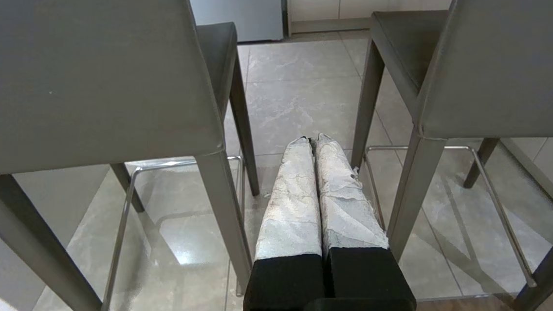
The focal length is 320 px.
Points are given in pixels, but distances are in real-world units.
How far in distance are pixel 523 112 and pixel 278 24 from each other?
171.2 cm

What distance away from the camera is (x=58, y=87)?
340 millimetres

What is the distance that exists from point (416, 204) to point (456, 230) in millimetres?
495

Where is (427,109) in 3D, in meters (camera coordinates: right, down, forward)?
(0.193, -0.058, 0.400)

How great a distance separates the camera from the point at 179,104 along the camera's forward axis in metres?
0.368

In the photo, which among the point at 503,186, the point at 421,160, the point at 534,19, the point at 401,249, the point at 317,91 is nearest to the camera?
the point at 534,19

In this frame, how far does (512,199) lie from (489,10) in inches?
34.43

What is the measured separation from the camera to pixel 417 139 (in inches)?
17.45

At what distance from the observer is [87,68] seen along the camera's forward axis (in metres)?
0.330

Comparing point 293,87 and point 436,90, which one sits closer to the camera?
point 436,90

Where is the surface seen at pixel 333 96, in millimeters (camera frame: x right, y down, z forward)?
(274, -280, 1499)

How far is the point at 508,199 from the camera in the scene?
956 mm

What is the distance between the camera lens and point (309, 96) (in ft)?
4.961

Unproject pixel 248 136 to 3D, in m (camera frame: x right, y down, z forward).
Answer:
(-0.075, -0.053, 0.875)

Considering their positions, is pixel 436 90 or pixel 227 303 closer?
pixel 436 90

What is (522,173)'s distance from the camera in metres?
1.030

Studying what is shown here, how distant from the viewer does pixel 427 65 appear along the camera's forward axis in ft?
1.689

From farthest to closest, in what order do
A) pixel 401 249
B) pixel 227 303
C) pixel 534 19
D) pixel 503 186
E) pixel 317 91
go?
pixel 317 91 > pixel 503 186 > pixel 227 303 > pixel 401 249 > pixel 534 19

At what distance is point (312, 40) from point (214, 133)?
5.750ft

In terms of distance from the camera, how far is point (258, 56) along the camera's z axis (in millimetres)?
1866

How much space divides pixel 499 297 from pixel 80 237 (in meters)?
1.154

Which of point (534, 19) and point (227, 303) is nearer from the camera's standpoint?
point (534, 19)

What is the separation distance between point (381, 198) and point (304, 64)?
39.80 inches
